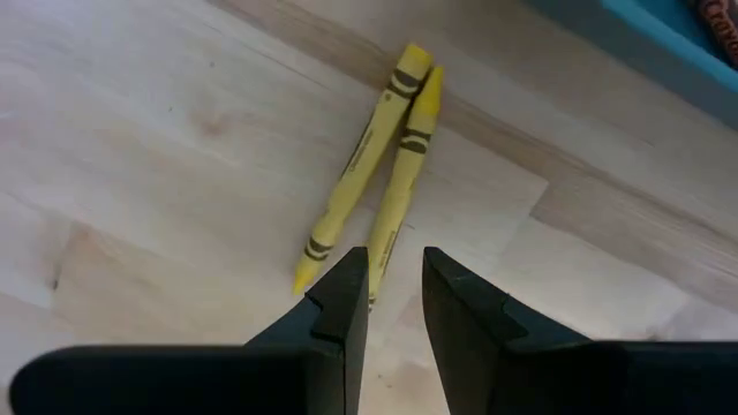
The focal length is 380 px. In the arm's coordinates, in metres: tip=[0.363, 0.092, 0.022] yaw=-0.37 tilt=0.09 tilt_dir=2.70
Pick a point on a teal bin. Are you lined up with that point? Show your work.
Teal bin: at (685, 70)
Going straight down, the gripper lands at: (402, 234)
Error right in the picture: about 0.083 m
Error up in the picture: about 0.055 m
Picture right, in the arm's axes = (cos(yaw), sin(yaw)) = (cos(-0.37), sin(-0.37)) = (0.932, -0.362)
Picture up, in the arm's axes = (-sin(yaw), cos(yaw)) = (0.362, 0.932)
Move = error right * picture right + error up * picture up = 0.083 * (0.932, -0.362) + 0.055 * (0.362, 0.932) = (0.097, 0.021) m
Goal = tip + move = (0.363, 0.092) + (0.097, 0.021) = (0.460, 0.113) m
Distance to move = sqrt(0.097^2 + 0.021^2) = 0.099 m
Lined up (within 0.02 m)? 0.099 >= 0.02, so no
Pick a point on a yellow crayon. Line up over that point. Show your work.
Yellow crayon: at (413, 65)
Going straight down, the gripper lands at: (402, 234)
Error right in the picture: about 0.002 m
Error up in the picture: about 0.056 m
Picture right, in the arm's axes = (cos(yaw), sin(yaw)) = (cos(-0.37), sin(-0.37)) = (0.932, -0.362)
Picture up, in the arm's axes = (-sin(yaw), cos(yaw)) = (0.362, 0.932)
Move = error right * picture right + error up * picture up = 0.002 * (0.932, -0.362) + 0.056 * (0.362, 0.932) = (0.022, 0.051) m
Goal = tip + move = (0.363, 0.092) + (0.022, 0.051) = (0.385, 0.143) m
Distance to move = sqrt(0.022^2 + 0.051^2) = 0.056 m
Lined up to begin with (within 0.02 m)? 0.056 >= 0.02, so no
